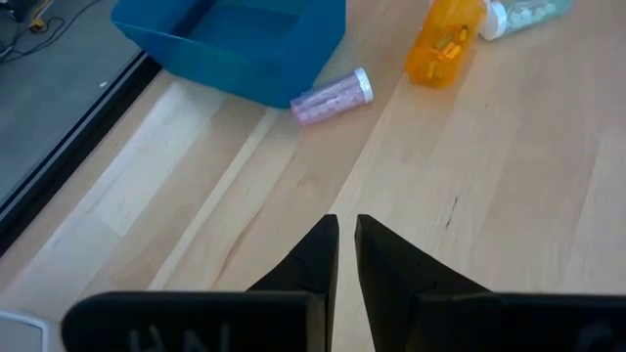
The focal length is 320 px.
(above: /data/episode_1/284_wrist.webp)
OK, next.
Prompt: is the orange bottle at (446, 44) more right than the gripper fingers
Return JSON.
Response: {"result": true}

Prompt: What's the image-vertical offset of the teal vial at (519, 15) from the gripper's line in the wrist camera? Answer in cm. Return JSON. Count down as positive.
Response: {"down_cm": -9.3}

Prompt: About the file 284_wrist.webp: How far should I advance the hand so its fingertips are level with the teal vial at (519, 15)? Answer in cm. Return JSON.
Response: {"result_cm": 17.8}

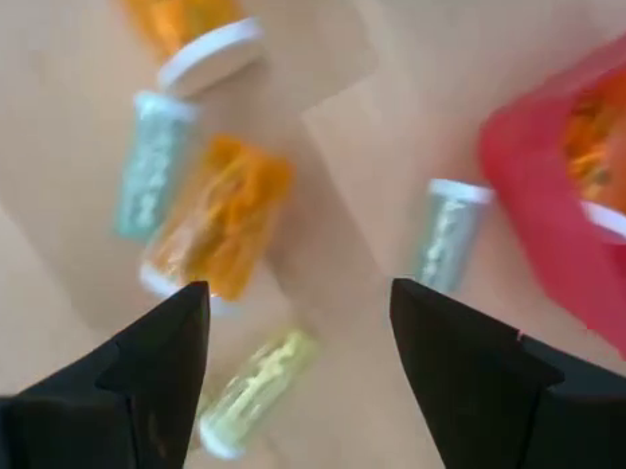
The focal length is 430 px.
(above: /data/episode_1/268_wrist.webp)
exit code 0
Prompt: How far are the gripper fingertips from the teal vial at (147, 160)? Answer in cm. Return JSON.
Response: {"result_cm": 10.9}

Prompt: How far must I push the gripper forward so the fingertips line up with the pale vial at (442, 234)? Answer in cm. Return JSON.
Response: {"result_cm": 8.7}

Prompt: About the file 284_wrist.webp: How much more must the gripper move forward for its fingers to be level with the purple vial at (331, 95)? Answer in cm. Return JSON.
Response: {"result_cm": 15.5}

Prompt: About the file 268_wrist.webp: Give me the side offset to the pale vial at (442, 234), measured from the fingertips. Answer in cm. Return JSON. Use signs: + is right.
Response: {"right_cm": 7.0}

